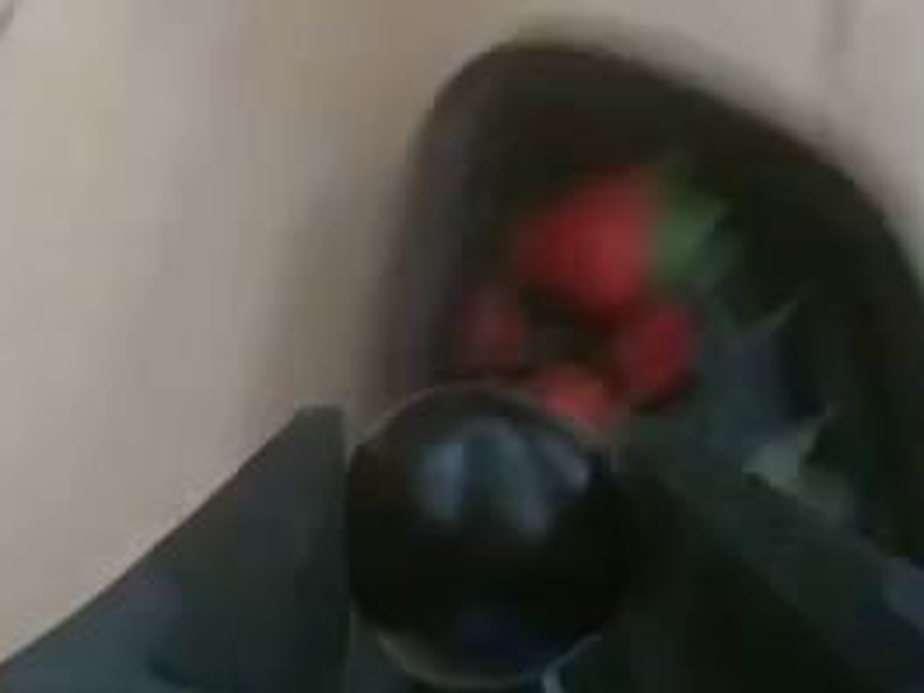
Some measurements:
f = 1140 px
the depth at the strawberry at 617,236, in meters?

I'd estimate 0.285 m.

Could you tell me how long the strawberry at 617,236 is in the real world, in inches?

Roughly 1.9 in.

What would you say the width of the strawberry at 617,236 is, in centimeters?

Around 3.2 cm across.

